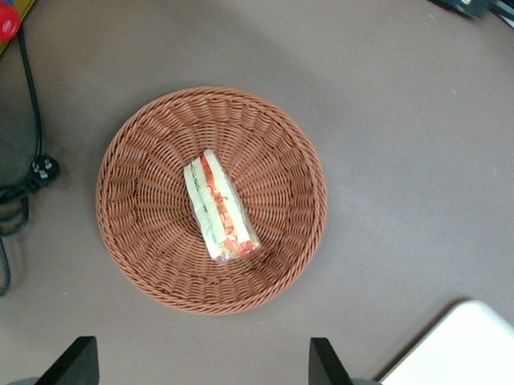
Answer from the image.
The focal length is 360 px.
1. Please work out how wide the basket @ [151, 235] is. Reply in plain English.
11.4 inches
